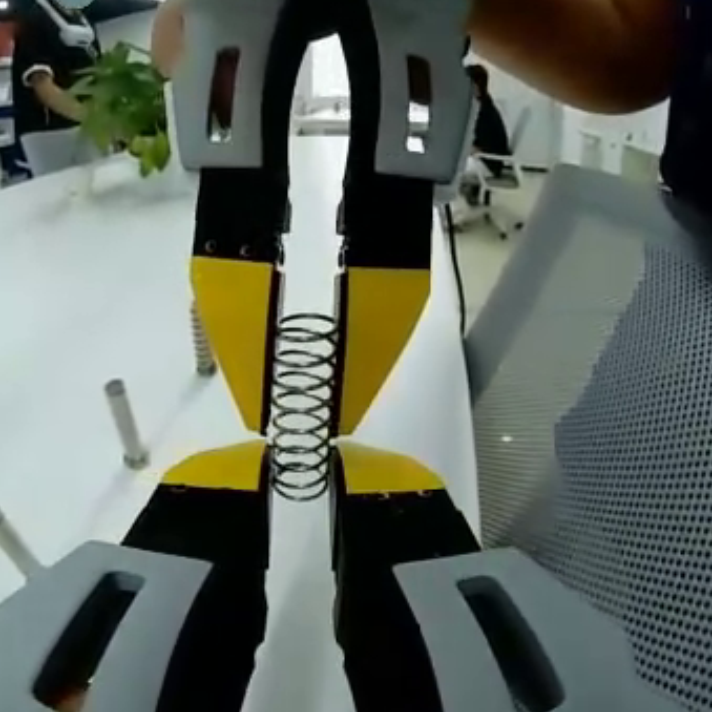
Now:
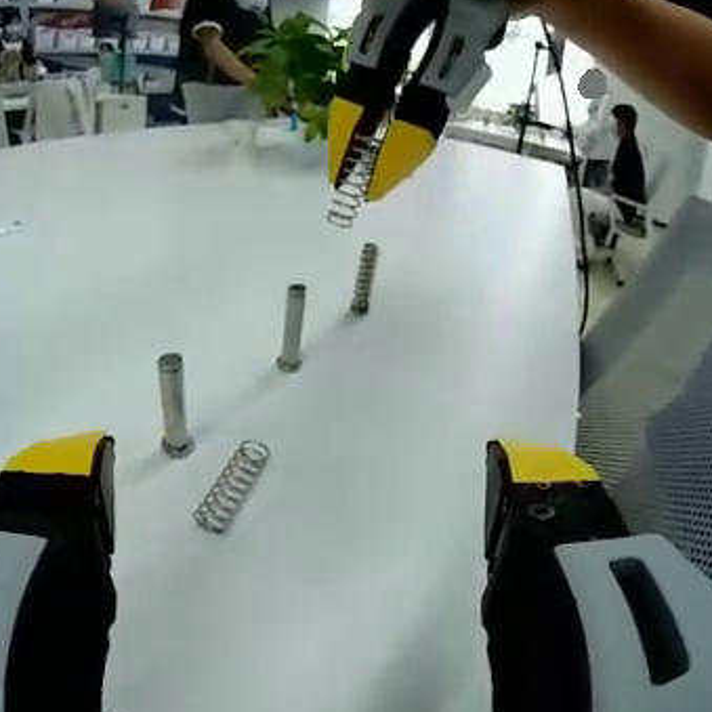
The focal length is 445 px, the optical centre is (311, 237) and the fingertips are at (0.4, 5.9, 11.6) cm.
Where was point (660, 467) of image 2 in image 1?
[575, 482]
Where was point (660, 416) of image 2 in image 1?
[567, 421]
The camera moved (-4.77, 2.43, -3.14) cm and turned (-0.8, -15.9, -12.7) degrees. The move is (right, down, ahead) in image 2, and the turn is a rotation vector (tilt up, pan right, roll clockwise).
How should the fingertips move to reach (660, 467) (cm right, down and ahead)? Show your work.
Match in image 1: (575, 482)
Lens distortion: large, but it mostly cancels out here
With the camera's turn undone = (575, 482) rotated by (0.8, 15.9, 12.7) degrees = (694, 605)
Parallax in y = 605 - 467 = 138 px
Pixels from centre = 605 - 237 = 368 px
Depth = (focal length * move down - pixels from centre * move ahead) / parallax = (445 * 2.43 - 368 * (-3.14)) / 138 = (1081.35 - (-1155.52)) / 138 = 2236.87 / 138 = 16.2 cm
Right of the camera: about 19.2 cm
Down from the camera: about 12.6 cm
Offset = (right, down, depth) - fingertips = (19.2, 12.6, 16.2) - (0.4, 5.9, 11.6) = (18.8, 6.7, 4.6) cm
Would closing now pinch that exact spot? no
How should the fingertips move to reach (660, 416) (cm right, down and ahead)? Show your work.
Match in image 1: (567, 421)
Lens distortion: too large to triangulate
Estimated depth: about 19.2 cm
Right of the camera: about 21.3 cm
Down from the camera: about 10.9 cm
Offset = (right, down, depth) - fingertips = (21.3, 10.9, 19.2) - (0.4, 5.9, 11.6) = (20.9, 5.0, 7.6) cm
Would closing now pinch that exact spot? no
